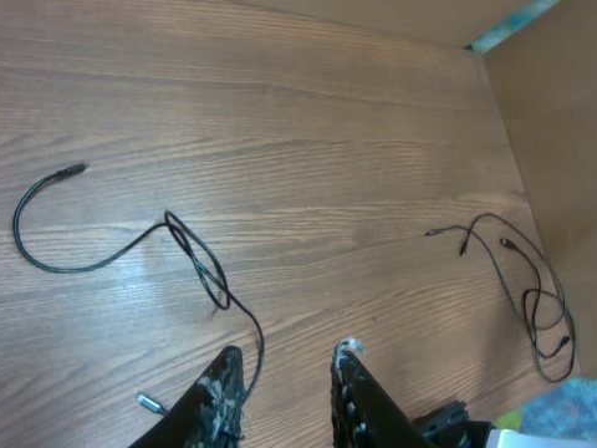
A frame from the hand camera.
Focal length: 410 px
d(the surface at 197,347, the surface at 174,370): 4 centimeters
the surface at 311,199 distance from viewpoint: 67 centimeters
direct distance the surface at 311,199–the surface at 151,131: 27 centimeters
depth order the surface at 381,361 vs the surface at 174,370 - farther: The surface at 381,361
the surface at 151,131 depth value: 56 centimeters
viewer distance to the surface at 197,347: 52 centimeters
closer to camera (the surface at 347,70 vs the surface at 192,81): The surface at 192,81
